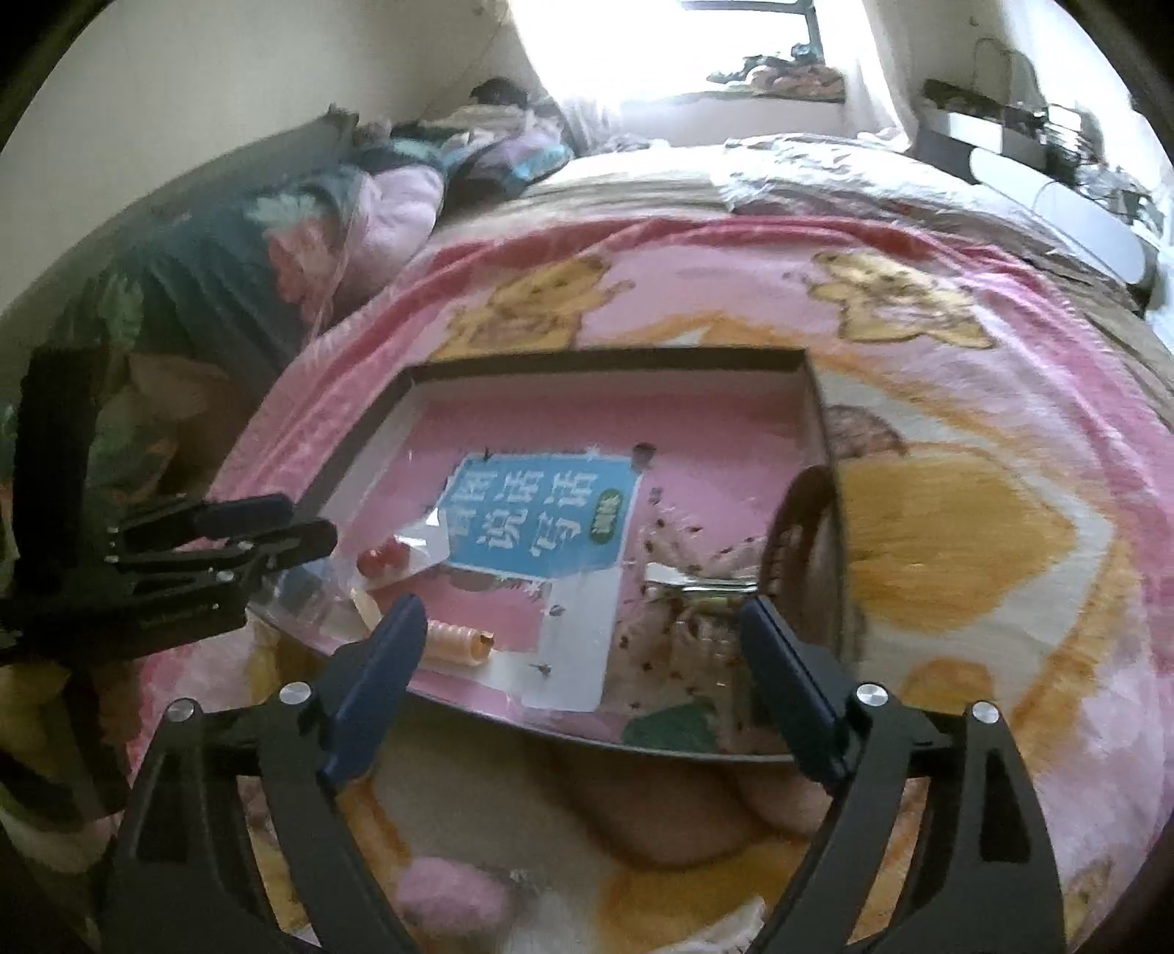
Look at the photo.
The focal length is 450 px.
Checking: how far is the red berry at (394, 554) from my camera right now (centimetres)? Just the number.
22.7
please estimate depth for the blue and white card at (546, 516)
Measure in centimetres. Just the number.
24.2
